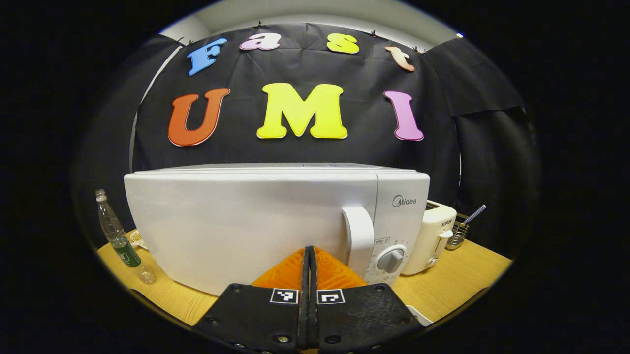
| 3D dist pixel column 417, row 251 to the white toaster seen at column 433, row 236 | 4 centimetres |
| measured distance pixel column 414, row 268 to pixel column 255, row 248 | 29 centimetres |
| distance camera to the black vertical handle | not in this picture |
